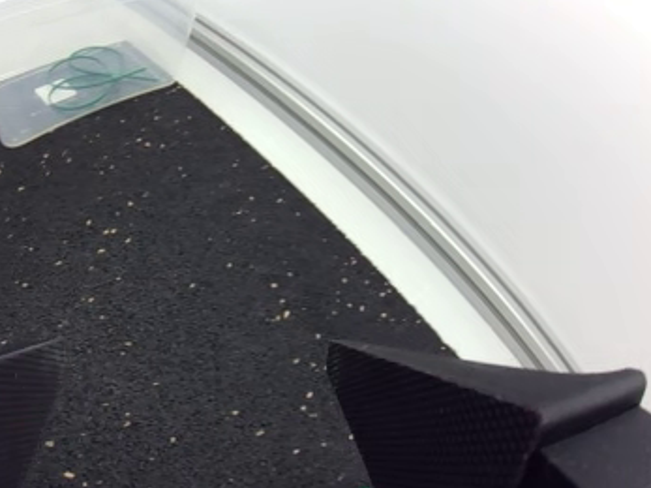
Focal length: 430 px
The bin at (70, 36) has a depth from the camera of 29.4 centimetres.
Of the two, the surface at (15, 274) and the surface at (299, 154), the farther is the surface at (299, 154).
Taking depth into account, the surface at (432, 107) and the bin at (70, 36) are 37.2 centimetres apart.
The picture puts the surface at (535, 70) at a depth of 35.5 centimetres.
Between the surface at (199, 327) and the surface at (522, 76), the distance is 37.7 centimetres.
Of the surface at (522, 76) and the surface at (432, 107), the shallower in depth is the surface at (522, 76).
